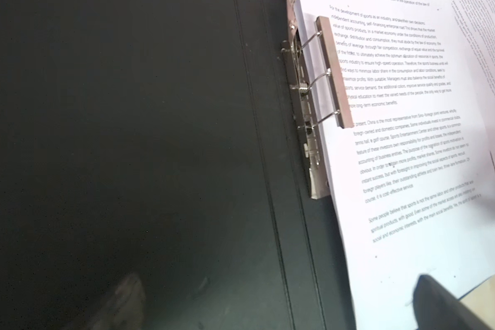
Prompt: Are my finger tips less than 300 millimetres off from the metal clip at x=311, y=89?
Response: Yep.

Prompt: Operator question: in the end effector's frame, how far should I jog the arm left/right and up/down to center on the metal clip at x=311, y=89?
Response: Right: 25 millimetres and up: 31 millimetres.

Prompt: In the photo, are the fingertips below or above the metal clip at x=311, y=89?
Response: Below.

